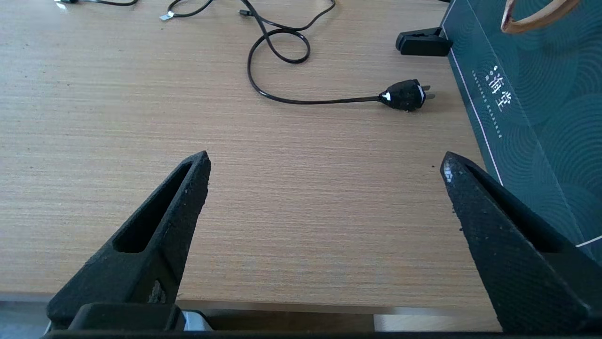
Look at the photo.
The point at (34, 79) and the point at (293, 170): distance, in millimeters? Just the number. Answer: 322
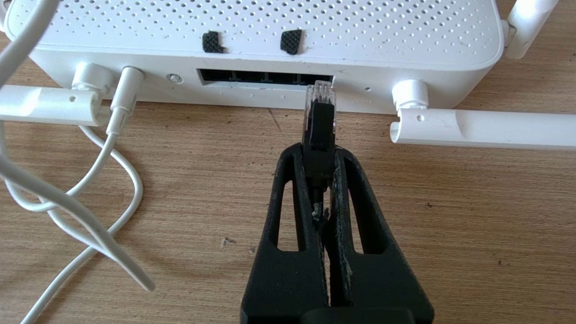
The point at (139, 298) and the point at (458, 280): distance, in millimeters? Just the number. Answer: 132
